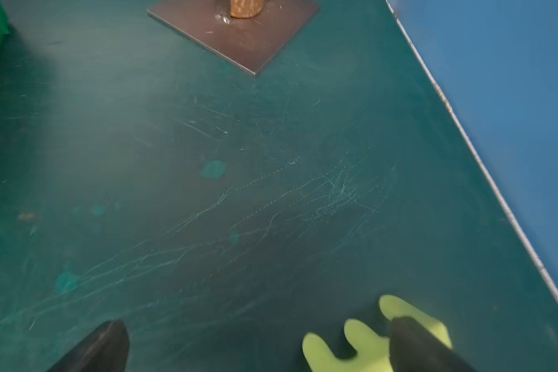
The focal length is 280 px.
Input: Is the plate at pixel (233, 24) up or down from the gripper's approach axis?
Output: Move up.
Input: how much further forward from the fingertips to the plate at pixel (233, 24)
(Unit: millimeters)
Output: 279 millimeters.
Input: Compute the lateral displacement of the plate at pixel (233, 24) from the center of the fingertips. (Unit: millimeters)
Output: About 24 millimeters left.
